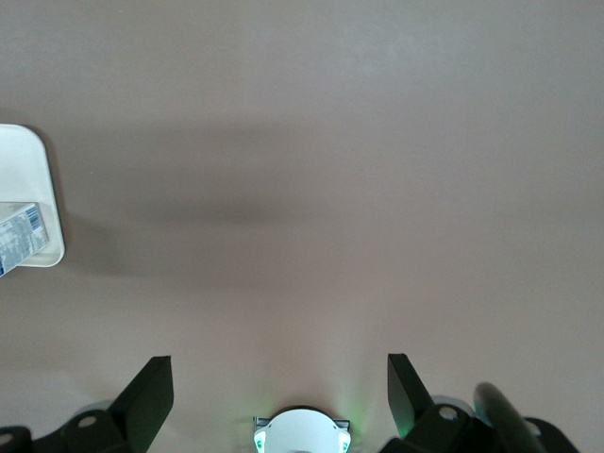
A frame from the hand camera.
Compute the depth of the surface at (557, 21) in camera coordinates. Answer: 45.5 cm
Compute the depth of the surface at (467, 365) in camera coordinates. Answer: 65.7 cm
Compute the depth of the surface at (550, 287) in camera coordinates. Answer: 59.5 cm
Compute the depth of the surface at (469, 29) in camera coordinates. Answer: 45.9 cm
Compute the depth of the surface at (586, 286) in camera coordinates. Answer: 59.4 cm
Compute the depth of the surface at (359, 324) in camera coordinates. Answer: 62.5 cm
